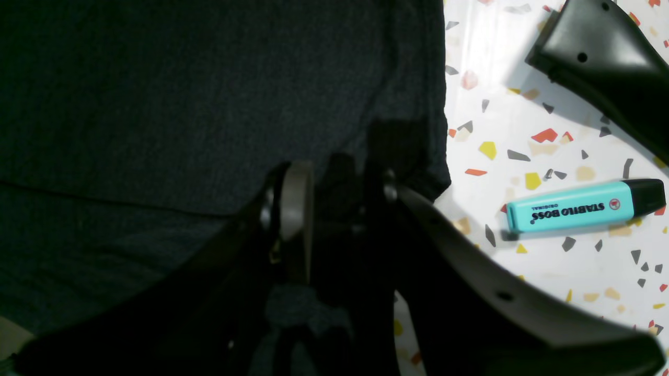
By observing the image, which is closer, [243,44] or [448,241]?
[448,241]

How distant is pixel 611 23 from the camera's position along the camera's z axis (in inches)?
6.69

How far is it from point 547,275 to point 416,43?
0.179 m

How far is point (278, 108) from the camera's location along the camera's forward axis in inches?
7.64

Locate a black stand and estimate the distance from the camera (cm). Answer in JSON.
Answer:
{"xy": [601, 57], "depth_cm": 17.2}

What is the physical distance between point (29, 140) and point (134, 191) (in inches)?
3.07

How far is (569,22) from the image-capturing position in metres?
0.173

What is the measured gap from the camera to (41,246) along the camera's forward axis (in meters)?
0.186

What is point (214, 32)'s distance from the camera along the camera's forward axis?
196mm

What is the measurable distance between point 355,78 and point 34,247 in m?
0.240

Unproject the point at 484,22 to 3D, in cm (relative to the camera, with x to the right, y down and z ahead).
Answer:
(10.2, -11.3, 19.4)

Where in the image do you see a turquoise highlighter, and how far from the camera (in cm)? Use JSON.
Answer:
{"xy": [575, 211], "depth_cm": 18.0}

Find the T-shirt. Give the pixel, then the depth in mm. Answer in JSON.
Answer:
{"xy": [183, 105], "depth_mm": 195}

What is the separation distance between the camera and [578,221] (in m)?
0.180

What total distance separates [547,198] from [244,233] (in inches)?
7.58

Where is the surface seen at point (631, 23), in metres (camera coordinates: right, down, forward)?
(0.180, -0.100, 0.170)

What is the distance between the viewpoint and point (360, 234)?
0.572ft

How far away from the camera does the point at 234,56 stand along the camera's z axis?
195 mm

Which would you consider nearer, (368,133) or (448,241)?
(448,241)
